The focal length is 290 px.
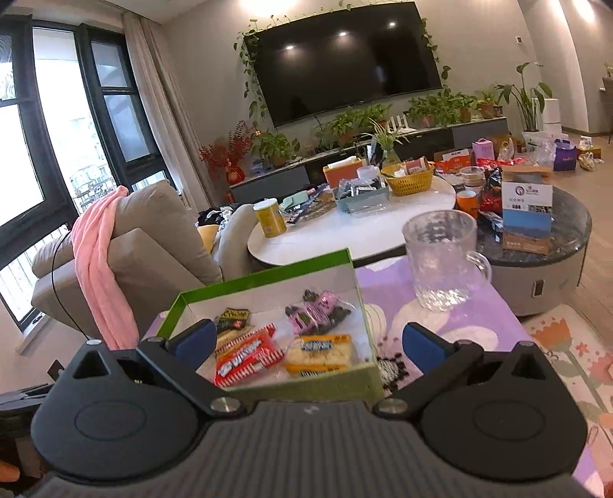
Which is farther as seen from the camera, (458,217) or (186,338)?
(458,217)

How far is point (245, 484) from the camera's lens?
0.034m

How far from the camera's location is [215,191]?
2.492 metres

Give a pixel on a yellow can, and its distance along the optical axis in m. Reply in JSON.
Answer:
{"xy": [270, 218], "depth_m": 0.964}

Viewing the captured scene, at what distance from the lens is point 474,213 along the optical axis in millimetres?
776

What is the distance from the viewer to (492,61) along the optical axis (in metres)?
1.893

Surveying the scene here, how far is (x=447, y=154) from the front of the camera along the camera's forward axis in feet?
6.842

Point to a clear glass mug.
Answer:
[444, 260]

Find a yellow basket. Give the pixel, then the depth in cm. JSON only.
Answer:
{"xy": [411, 178], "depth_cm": 89.5}

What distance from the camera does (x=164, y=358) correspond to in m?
0.072

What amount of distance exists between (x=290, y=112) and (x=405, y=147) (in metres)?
1.042

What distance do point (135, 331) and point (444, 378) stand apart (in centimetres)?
67.0

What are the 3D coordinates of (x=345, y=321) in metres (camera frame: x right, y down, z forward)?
(0.046, 0.086, 0.356)

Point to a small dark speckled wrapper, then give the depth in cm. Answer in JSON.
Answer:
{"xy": [314, 318], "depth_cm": 33.8}

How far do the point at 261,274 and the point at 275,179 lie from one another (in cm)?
206.7

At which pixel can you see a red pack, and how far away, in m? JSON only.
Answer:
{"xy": [247, 358], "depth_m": 0.283}

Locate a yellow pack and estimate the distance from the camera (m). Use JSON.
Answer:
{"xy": [320, 354], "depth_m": 0.275}

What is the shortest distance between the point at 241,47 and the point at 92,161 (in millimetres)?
1588

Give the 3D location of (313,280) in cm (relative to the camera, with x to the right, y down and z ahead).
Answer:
(0.7, 3.8, 40.8)

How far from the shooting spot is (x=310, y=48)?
78.36 inches

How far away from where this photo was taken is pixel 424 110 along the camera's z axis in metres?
2.153

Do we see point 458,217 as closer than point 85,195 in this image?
Yes

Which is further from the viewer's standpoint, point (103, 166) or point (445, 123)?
point (445, 123)
